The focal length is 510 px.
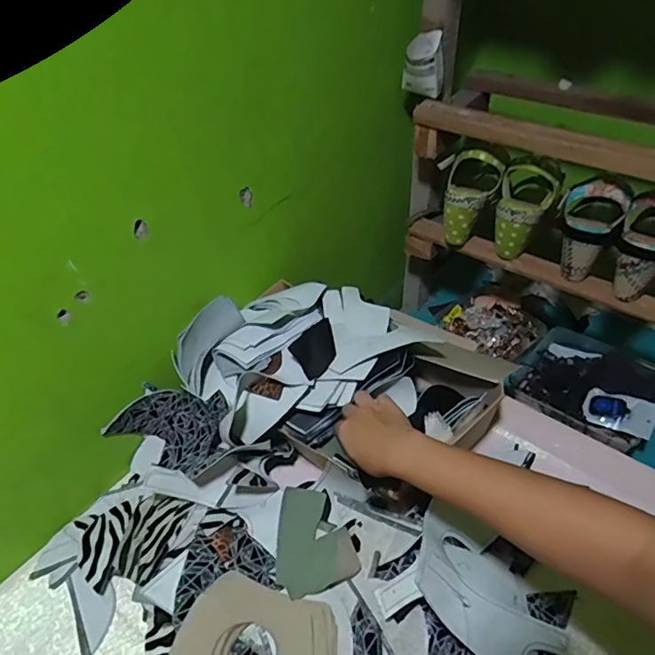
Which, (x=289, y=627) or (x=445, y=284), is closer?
(x=289, y=627)

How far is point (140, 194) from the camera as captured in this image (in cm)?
54.9

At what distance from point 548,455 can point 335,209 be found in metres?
0.505

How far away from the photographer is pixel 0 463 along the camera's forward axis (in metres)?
0.534

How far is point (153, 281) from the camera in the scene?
1.963ft

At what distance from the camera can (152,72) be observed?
493mm

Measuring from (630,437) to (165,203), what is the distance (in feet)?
2.391

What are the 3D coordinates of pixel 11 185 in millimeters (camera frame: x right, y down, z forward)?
(-299, -135, 484)

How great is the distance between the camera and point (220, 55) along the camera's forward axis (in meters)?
0.535

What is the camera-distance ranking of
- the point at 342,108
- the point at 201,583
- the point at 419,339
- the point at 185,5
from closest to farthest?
1. the point at 185,5
2. the point at 201,583
3. the point at 419,339
4. the point at 342,108

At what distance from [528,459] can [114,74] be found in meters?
0.637

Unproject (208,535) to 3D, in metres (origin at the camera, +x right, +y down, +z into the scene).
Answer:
(-0.132, 0.229, 0.562)

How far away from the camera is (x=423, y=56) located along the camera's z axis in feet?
2.481

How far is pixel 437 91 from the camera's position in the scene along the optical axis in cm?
76.1

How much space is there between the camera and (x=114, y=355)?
0.599 meters

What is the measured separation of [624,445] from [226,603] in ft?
2.013

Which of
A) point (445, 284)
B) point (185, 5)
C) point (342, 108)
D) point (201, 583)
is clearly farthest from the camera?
point (445, 284)

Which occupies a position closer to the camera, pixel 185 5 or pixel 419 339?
pixel 185 5

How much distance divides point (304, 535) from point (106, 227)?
1.316 feet

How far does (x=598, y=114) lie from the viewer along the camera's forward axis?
766 mm

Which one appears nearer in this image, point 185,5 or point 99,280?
point 185,5

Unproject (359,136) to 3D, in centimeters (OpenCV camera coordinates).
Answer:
(5.4, -31.7, 84.5)

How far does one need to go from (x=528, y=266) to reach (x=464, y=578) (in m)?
0.466
